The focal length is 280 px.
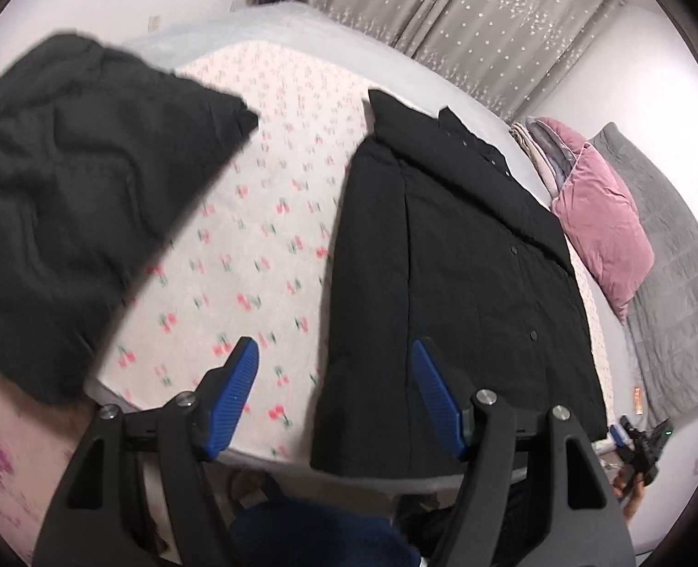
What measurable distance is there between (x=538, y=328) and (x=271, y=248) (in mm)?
409

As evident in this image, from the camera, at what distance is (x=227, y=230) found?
0.837ft

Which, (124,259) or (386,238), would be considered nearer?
(124,259)

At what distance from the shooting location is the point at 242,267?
24.5 cm

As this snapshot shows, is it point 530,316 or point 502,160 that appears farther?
point 502,160

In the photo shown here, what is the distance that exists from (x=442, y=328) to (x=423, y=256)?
91 mm

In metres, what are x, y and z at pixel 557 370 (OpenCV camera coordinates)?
(0.333, 0.140, 0.346)

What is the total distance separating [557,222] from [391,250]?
0.684m

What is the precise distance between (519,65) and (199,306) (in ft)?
10.542

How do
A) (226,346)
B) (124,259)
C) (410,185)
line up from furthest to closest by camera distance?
(410,185), (226,346), (124,259)

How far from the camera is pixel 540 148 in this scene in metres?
1.134

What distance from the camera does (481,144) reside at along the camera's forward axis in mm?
726

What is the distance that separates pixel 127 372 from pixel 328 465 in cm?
16.6

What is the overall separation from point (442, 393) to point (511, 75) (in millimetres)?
3176

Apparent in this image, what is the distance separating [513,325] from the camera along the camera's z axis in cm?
34.9

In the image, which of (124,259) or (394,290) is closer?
(124,259)

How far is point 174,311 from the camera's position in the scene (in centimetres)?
19.7

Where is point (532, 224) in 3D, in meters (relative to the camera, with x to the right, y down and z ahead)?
(0.418, -0.129, 0.536)

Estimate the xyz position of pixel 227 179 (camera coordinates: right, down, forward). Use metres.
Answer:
(-0.137, -0.118, 0.285)

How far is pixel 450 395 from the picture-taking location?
8.0 centimetres

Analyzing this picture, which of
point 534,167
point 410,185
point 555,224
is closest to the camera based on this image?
point 410,185

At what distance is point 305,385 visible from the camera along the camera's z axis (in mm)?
221

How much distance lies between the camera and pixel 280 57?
547mm
